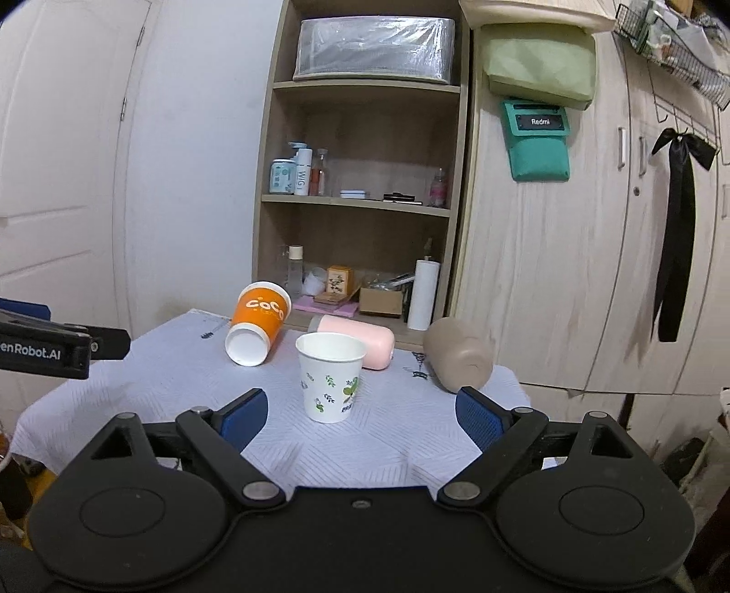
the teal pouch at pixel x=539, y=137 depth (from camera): 21.4 inches.
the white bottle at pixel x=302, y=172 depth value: 31.4 inches.
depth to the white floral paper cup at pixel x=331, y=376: 12.6 inches.
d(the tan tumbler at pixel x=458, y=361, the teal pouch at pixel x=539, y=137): 19.4 inches.
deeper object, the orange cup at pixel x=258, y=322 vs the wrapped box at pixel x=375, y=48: The wrapped box.
